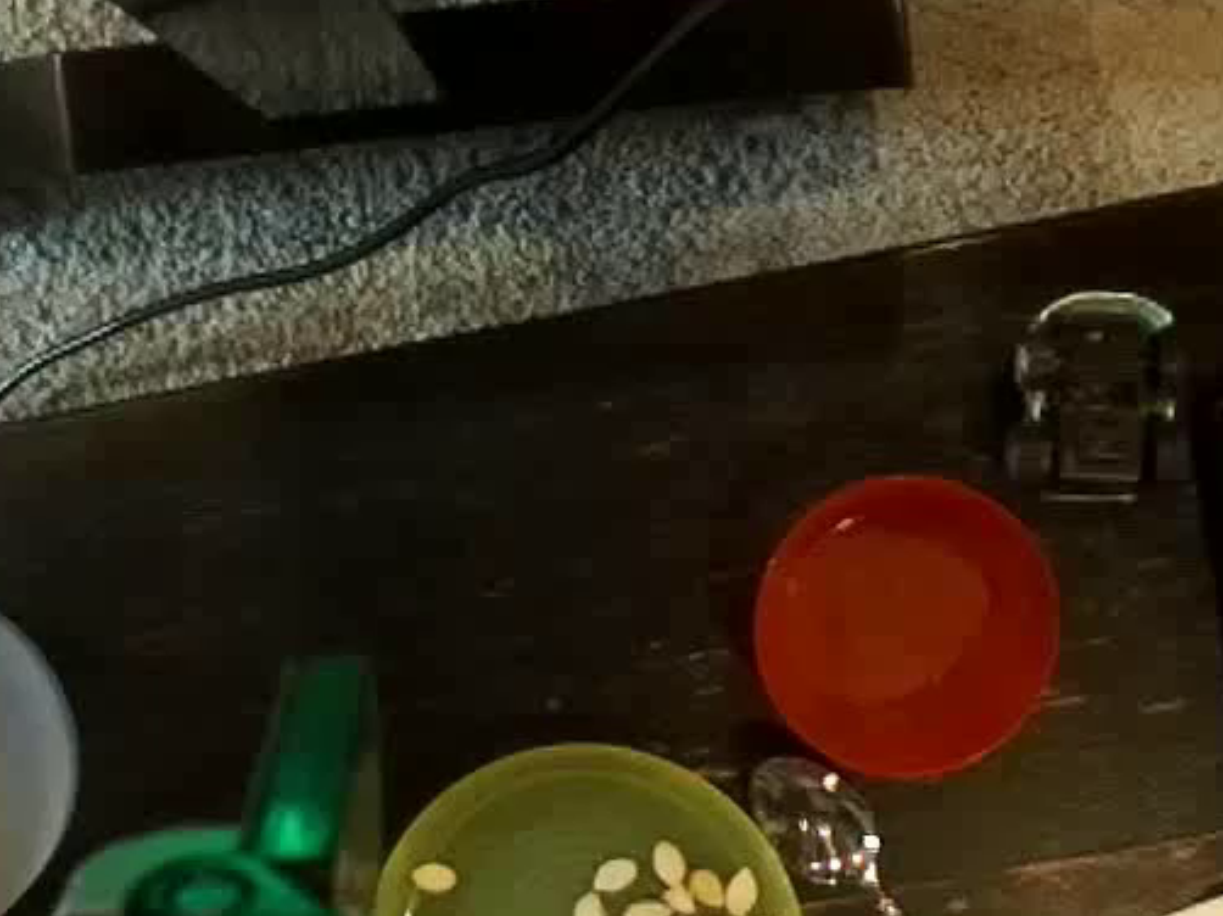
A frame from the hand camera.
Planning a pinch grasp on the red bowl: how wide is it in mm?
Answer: around 123 mm
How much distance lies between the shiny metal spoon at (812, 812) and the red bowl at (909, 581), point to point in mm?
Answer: around 106 mm
